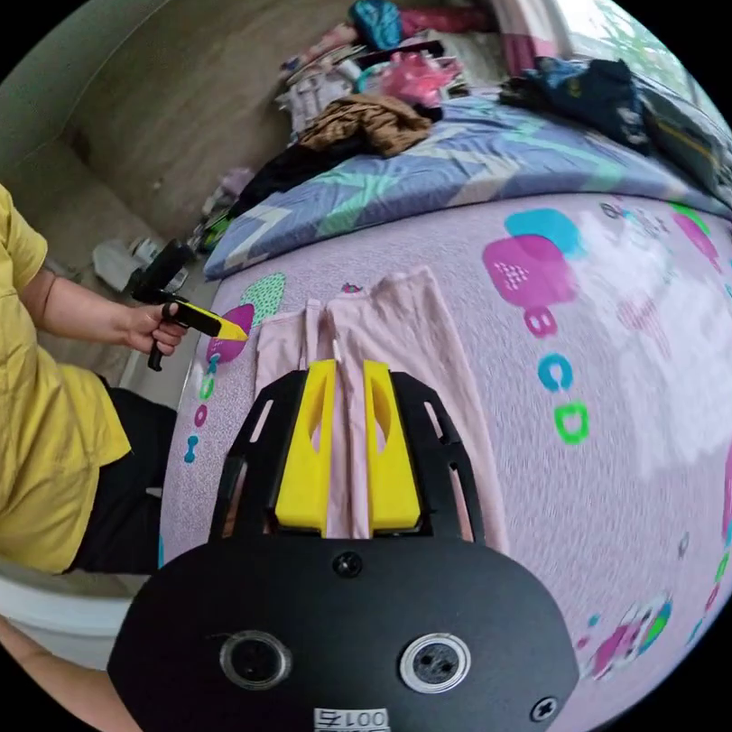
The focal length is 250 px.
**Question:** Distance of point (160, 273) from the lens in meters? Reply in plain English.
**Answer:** Point (160, 273) appears at a camera distance of 0.264 m.

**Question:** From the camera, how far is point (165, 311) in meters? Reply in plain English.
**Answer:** The distance between the camera and point (165, 311) comes out to 0.269 m.

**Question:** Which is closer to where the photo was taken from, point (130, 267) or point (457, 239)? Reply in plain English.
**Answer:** Depth-wise, of point (130, 267) and point (457, 239), the nearer is point (457, 239).

